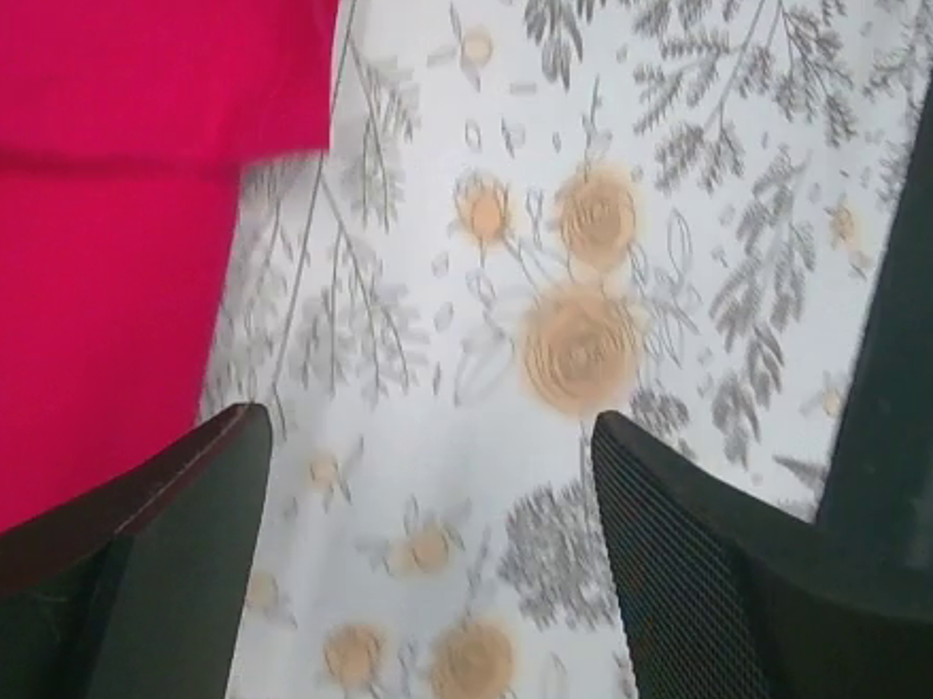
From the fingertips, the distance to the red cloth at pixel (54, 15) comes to 13.2 cm.
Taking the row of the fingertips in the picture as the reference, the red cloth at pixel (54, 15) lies above it.
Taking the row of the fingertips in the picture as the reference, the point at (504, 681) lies below it.
